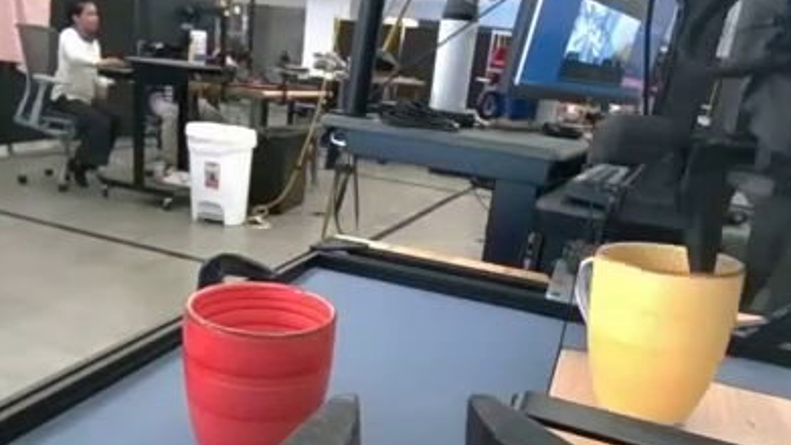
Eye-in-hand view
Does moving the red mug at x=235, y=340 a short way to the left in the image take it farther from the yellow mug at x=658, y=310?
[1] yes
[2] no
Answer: 1
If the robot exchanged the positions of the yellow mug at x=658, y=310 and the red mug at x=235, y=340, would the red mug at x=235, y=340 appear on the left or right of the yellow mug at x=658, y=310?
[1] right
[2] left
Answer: 1
